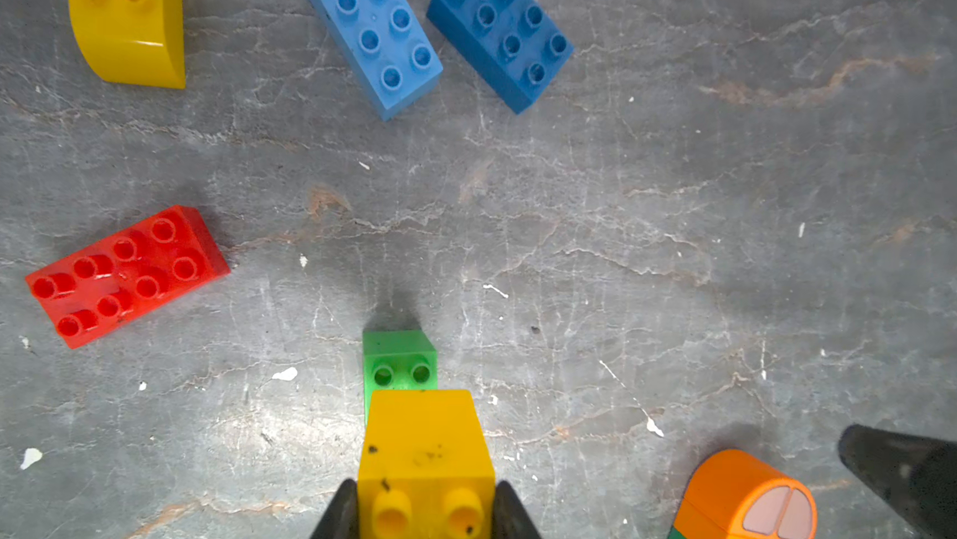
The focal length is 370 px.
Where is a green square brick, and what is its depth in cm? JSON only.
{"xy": [398, 353], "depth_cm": 15.7}
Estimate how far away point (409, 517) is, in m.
0.080
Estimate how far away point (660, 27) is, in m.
0.202
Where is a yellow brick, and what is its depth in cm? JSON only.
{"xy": [427, 478], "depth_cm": 8.3}
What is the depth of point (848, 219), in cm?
24.1
